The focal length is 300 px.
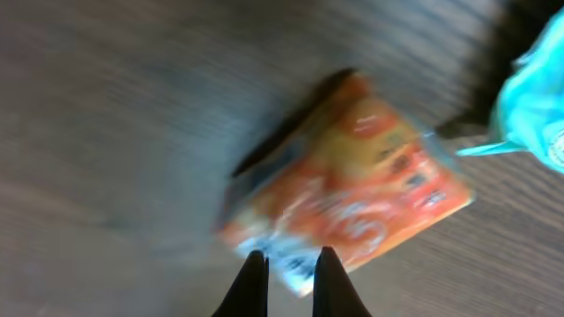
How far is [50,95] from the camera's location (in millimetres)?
116

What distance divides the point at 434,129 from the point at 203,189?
0.097 meters

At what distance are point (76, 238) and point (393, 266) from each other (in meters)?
0.172

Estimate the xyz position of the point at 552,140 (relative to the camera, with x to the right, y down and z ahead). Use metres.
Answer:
(0.083, -0.005, 0.091)

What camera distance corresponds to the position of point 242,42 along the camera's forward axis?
9.7cm

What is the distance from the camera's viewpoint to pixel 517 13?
0.085m

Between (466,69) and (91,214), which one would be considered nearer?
(466,69)

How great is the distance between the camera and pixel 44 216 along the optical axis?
158 mm

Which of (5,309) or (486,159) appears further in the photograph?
(5,309)

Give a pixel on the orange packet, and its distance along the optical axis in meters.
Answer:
(357, 188), 0.089 meters

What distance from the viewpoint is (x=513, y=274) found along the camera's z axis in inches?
5.73

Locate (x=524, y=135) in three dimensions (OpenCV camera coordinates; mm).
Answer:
(77, -7, 93)

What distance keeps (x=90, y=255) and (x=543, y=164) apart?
0.739 feet

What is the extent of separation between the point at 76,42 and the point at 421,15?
11.3 cm

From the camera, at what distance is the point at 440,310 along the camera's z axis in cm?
16.9

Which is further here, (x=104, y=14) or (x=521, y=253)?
(x=521, y=253)

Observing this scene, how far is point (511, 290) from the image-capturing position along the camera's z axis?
0.500 feet

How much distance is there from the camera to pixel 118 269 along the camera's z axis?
0.178 metres
